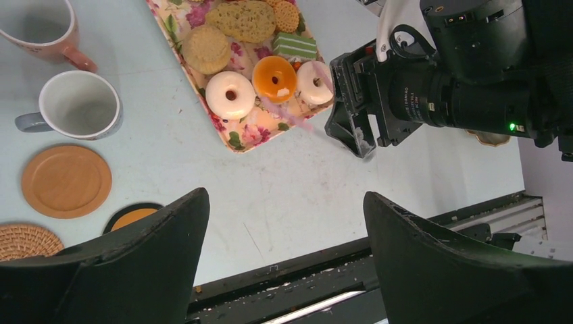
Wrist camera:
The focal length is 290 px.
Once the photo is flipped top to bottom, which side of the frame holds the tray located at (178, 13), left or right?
Left.
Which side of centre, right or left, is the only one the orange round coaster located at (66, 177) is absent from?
Right.
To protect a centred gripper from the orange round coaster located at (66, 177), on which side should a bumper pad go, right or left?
Left.
